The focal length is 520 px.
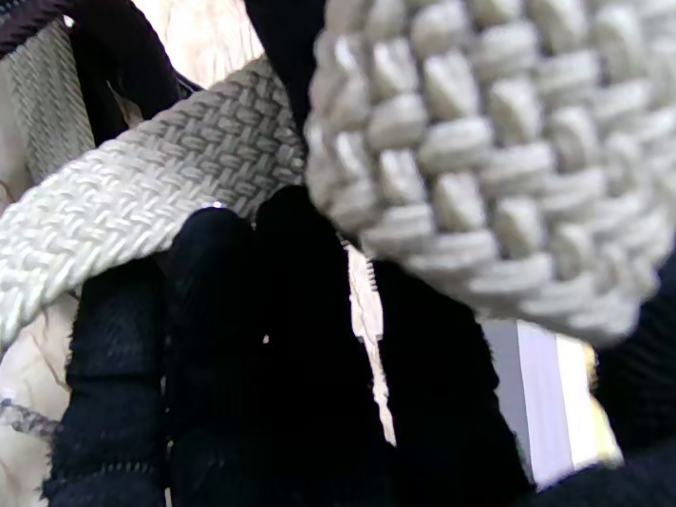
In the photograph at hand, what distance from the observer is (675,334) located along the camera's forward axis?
6.5 centimetres

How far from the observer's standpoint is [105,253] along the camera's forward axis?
9.9 cm

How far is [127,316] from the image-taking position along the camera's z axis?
9.8cm

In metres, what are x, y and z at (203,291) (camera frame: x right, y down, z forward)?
(-0.025, 0.007, 0.096)

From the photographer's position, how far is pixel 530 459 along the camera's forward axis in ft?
1.316

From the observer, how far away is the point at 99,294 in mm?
102

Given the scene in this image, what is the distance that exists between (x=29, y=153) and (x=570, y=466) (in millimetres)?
392

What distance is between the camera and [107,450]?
8.7cm

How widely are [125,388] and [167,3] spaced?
267 mm

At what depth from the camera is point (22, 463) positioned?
188 millimetres

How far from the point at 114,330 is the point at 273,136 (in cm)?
4.8

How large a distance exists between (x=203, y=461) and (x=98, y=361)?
28 mm

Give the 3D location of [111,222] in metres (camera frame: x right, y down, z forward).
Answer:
(-0.044, -0.006, 0.100)

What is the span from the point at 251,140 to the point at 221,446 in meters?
0.058

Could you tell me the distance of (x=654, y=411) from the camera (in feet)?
0.214

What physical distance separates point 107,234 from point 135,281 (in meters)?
0.011

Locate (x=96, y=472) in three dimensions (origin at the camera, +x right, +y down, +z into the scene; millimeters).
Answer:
(-40, 36, 85)

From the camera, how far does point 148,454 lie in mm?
88
